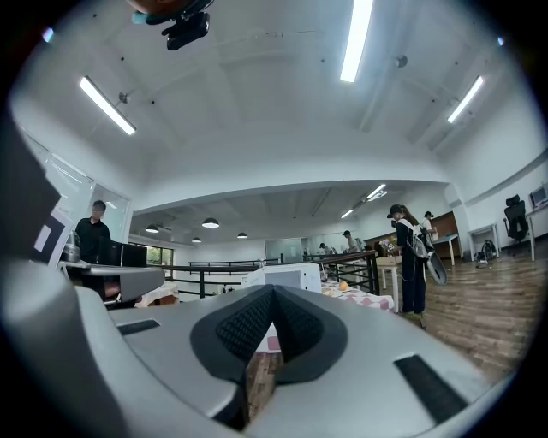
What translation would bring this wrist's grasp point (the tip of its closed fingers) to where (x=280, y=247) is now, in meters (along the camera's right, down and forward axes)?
(0.305, 1.131, 5.070)

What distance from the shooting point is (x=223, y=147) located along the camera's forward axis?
82.59 inches

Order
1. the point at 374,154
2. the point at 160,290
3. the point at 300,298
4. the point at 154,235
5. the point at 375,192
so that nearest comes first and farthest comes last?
the point at 300,298, the point at 160,290, the point at 374,154, the point at 375,192, the point at 154,235

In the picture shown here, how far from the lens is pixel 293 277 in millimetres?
1078

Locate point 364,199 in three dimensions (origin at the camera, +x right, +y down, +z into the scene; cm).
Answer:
(323.2, -67.2, 400.3)

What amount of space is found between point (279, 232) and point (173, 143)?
445.6 centimetres

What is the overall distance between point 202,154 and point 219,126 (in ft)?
2.040

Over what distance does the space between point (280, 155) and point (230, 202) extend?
239.3 cm

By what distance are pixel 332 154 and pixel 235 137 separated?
1.777 m

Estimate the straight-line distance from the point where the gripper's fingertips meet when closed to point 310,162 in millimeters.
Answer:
2172

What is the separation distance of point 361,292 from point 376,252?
118.0 cm

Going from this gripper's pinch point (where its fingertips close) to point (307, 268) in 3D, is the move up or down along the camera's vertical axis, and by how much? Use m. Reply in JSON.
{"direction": "down", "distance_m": 0.309}

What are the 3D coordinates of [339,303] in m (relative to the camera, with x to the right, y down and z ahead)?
(0.042, 0.054, 0.068)

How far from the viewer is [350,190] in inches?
141.23

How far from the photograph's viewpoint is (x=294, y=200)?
13.315 ft

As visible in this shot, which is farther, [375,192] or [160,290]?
[375,192]

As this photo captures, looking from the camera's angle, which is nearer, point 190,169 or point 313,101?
point 313,101

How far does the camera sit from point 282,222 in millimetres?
5269

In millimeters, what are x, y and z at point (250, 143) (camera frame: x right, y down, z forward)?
(-400, -1334, 2076)

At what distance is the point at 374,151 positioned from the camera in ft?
6.348

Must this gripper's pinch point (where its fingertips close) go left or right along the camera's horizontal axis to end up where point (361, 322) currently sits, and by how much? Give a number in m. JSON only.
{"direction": "right", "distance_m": 0.050}

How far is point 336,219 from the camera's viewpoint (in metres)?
5.151

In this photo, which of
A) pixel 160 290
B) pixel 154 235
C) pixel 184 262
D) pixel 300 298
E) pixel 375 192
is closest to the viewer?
pixel 300 298

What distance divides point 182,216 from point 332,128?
17.187 feet

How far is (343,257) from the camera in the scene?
5.027 ft

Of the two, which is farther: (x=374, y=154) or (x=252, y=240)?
(x=252, y=240)

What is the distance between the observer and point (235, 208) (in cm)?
426.2
